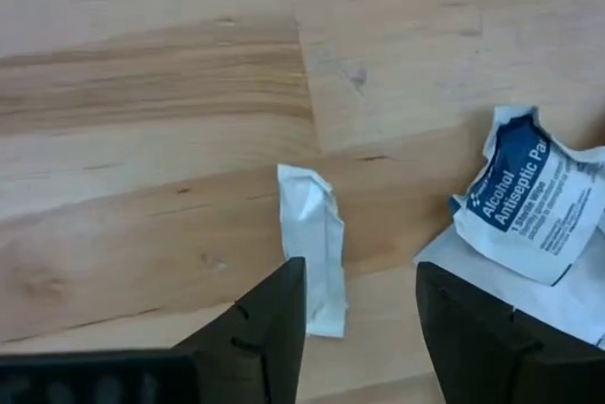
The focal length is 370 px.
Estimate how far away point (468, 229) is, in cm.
11.8
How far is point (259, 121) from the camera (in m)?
0.115
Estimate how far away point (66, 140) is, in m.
0.113
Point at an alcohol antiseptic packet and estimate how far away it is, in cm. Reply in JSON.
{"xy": [532, 199], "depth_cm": 11.6}
